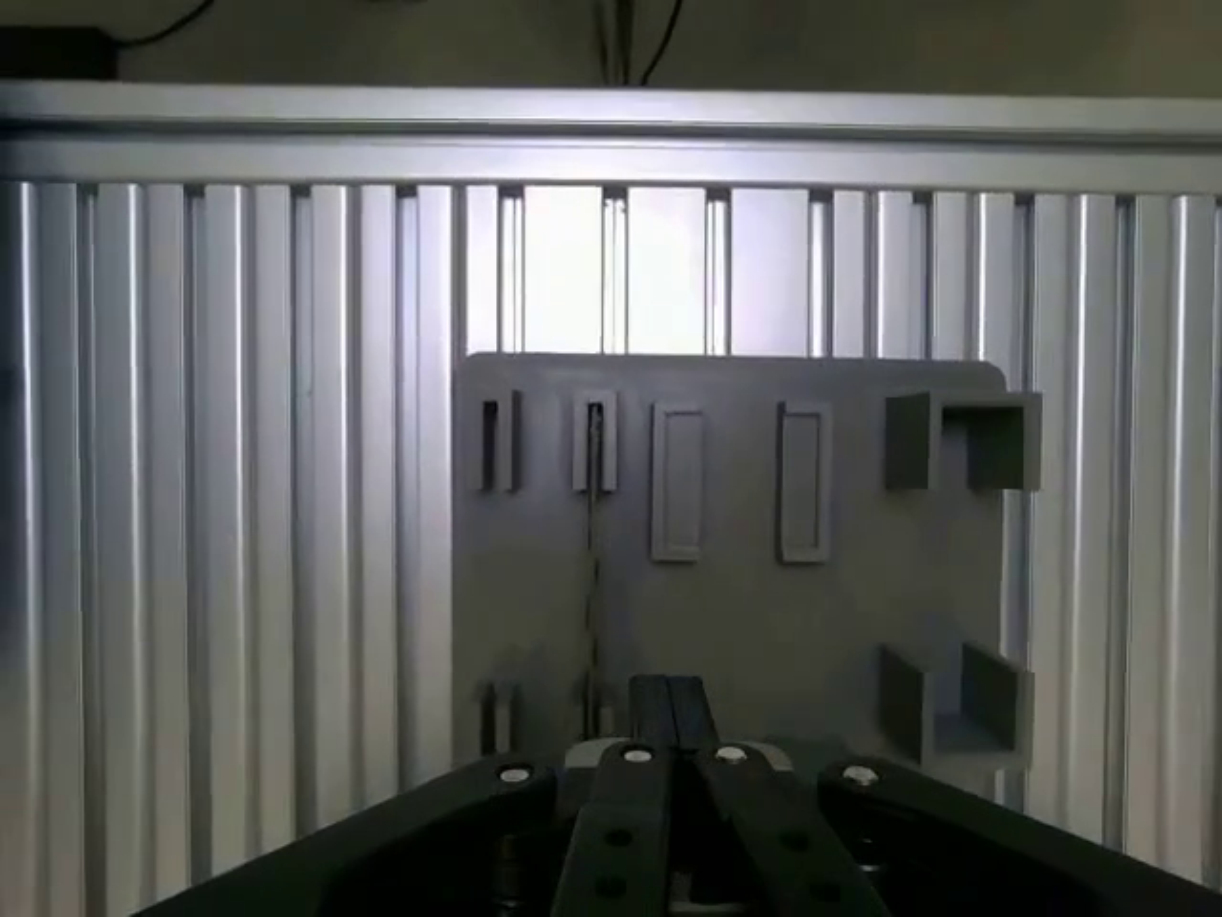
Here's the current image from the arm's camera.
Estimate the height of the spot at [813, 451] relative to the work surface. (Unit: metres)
It's 0.016 meters up.
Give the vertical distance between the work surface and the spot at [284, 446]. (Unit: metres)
It's 0.000 meters up.
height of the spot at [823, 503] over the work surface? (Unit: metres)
It's 0.017 meters up.
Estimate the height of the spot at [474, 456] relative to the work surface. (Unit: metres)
Its height is 0.029 meters.
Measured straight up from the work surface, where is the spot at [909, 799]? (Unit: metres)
Its height is 0.195 meters.
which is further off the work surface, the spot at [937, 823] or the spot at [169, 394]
The spot at [937, 823] is higher.
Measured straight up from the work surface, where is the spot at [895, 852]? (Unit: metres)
It's 0.194 meters up.
